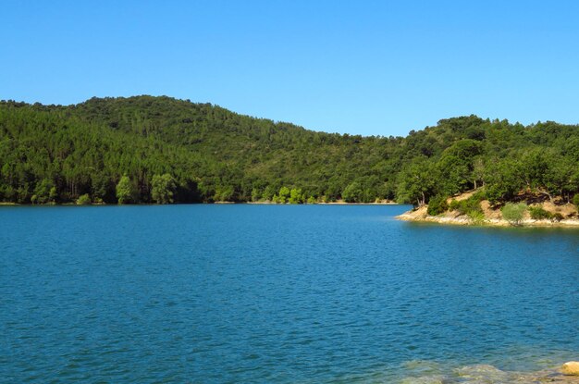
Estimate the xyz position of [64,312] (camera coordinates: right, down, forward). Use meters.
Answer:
(-14.77, 7.88, 34.00)

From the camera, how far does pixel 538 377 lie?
2194 cm

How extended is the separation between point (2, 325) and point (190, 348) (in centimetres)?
1217

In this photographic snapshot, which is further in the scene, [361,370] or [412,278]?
[412,278]

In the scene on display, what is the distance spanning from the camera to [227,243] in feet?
261

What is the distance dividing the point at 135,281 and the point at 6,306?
38.8 ft

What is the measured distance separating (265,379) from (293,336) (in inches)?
262

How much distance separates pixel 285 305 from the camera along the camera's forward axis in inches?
1442

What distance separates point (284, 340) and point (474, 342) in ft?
33.9

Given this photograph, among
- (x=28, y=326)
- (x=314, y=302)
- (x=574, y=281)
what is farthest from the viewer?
(x=574, y=281)

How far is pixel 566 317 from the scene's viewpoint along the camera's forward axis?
108ft

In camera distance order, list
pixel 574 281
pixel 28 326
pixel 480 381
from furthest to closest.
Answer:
pixel 574 281 > pixel 28 326 > pixel 480 381

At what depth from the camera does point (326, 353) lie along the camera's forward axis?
85.9ft

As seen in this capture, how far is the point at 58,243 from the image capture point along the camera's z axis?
74.4m

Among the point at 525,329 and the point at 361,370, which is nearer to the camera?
the point at 361,370

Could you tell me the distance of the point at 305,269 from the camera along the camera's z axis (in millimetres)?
53781

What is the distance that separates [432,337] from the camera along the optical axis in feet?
95.6

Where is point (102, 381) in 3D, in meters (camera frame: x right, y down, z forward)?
(-8.04, 8.14, 22.27)

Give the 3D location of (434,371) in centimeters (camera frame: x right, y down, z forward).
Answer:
(655, 812, 2347)

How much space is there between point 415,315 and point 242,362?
45.1 ft

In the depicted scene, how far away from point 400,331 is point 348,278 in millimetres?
17918

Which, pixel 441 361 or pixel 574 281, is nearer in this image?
pixel 441 361

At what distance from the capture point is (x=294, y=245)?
78062 mm
